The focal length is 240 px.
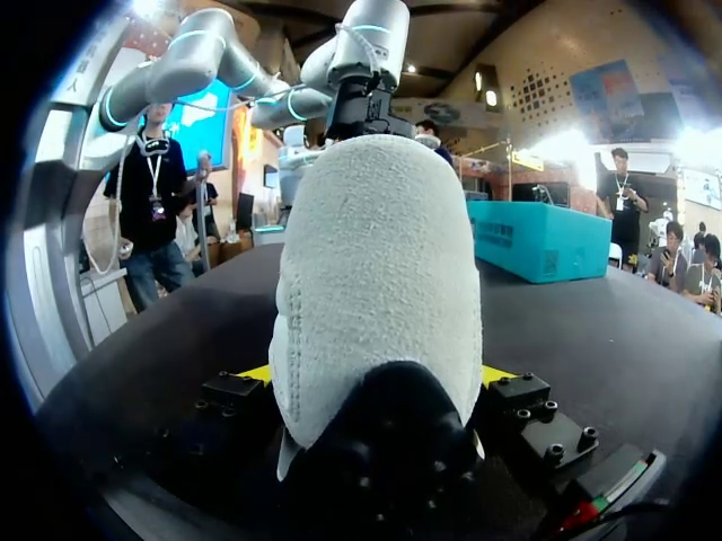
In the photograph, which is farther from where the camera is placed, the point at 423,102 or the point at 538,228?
the point at 423,102

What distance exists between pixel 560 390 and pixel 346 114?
0.32 metres

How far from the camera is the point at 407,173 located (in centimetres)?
6.6

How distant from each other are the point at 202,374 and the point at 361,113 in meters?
0.29

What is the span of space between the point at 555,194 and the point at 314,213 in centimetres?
646.7

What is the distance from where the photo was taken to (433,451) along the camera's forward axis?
4.1 cm

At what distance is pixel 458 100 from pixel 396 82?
694.2cm

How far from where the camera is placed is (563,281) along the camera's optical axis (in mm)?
359

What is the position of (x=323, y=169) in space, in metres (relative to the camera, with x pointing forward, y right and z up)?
(0.067, -0.017, 0.034)

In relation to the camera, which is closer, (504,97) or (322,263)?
(322,263)

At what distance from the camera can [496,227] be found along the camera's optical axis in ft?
1.49

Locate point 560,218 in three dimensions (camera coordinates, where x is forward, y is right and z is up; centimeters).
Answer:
(31.8, 32.3, 10.5)

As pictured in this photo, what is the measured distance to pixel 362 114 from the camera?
0.708 feet

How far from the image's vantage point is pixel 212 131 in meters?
0.94

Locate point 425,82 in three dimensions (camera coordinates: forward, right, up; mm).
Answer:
(4692, 1316, 5235)

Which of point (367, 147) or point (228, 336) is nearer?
point (367, 147)

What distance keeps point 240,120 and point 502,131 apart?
6.15m

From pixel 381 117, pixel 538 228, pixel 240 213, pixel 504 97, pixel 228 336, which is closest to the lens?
pixel 228 336

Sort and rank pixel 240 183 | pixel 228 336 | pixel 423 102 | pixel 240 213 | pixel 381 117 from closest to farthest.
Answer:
pixel 228 336 → pixel 381 117 → pixel 240 213 → pixel 240 183 → pixel 423 102

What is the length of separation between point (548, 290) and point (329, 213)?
0.39 m

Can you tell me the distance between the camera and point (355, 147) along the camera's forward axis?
2.63 inches

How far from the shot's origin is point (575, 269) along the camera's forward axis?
0.36m

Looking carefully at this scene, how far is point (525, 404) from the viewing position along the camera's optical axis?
0.203ft
